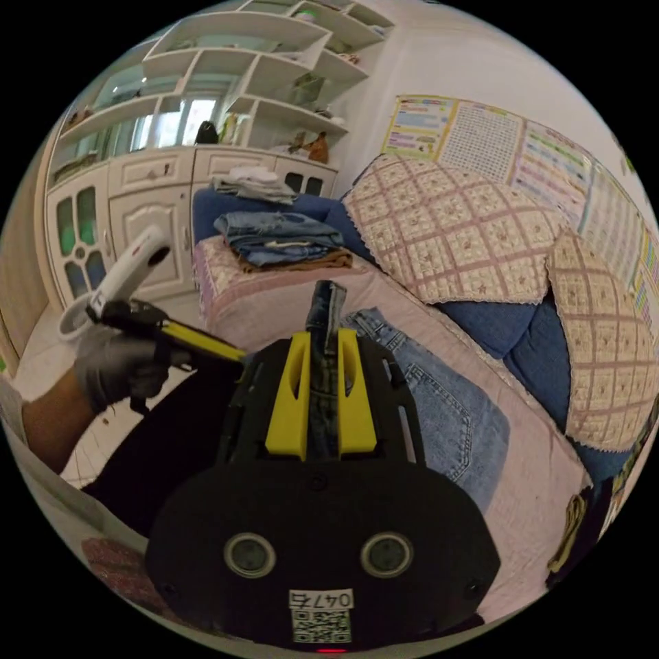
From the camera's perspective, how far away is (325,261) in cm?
71.2

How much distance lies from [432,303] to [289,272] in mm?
524

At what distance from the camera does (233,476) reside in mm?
43

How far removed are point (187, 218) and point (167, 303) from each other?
1.975 feet

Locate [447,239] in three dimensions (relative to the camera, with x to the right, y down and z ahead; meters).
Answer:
(0.441, -0.348, 0.591)

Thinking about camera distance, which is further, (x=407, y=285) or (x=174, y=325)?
(x=407, y=285)

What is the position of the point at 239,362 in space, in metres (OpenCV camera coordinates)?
(-0.129, 0.041, 0.254)

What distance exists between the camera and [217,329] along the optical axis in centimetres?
40.0

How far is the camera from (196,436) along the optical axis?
0.695 feet

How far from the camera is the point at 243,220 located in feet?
1.799

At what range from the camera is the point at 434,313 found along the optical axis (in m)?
0.651

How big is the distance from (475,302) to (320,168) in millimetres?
1361

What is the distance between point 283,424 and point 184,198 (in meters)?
1.344

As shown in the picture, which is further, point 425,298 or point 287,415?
point 425,298

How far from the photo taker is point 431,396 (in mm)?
333

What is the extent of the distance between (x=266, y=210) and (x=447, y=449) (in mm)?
1043

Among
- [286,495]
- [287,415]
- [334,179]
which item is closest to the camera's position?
[286,495]

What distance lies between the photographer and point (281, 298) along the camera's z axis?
0.480 meters

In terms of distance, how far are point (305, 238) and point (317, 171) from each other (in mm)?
969

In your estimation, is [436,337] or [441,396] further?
[436,337]

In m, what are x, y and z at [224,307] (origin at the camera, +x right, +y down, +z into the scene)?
(-0.265, -0.064, 0.437)

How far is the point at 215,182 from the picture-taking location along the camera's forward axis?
0.596 meters

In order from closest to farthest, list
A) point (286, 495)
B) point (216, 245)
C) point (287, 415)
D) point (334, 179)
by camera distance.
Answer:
point (286, 495)
point (287, 415)
point (216, 245)
point (334, 179)
